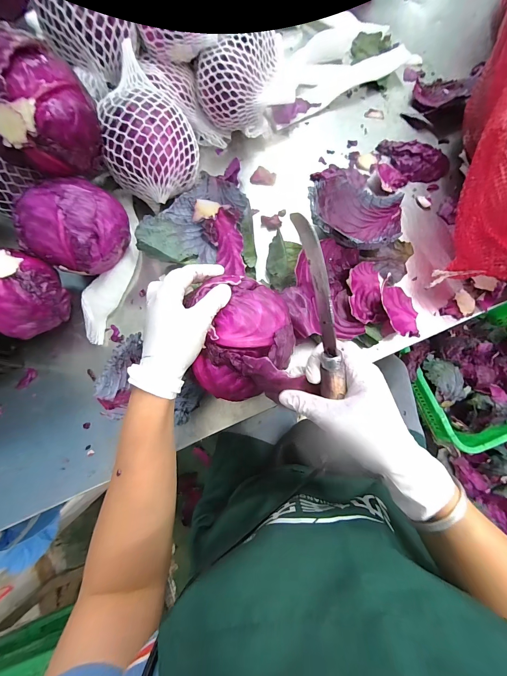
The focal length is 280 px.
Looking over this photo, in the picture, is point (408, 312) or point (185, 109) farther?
point (185, 109)

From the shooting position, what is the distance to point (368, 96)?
1.689 ft

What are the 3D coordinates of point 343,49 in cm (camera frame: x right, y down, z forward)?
(17.1, -54.9, 53.0)

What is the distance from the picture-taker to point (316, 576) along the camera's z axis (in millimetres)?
197

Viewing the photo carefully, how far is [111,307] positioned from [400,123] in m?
0.586

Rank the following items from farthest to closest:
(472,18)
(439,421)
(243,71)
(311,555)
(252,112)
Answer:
(439,421) → (472,18) → (252,112) → (243,71) → (311,555)

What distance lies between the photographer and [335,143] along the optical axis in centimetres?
49.2

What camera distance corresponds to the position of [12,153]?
31.0 cm

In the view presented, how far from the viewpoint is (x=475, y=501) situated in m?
0.999

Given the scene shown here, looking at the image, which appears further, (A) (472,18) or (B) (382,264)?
(A) (472,18)

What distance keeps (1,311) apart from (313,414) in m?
0.372

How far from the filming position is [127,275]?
0.432 meters

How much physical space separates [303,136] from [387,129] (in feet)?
0.479

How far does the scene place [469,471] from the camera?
1036 millimetres

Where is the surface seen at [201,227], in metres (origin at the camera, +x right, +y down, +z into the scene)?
(-0.081, -0.173, 0.435)

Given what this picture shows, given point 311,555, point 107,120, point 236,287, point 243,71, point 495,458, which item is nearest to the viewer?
point 311,555

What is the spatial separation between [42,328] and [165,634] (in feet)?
1.189

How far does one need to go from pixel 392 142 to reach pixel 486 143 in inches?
7.05

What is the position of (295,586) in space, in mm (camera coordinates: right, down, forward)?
(29, 171, 192)

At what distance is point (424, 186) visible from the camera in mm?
466

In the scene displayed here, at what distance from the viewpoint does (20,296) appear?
325mm

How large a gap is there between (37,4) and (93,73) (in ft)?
0.257

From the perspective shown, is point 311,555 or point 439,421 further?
point 439,421
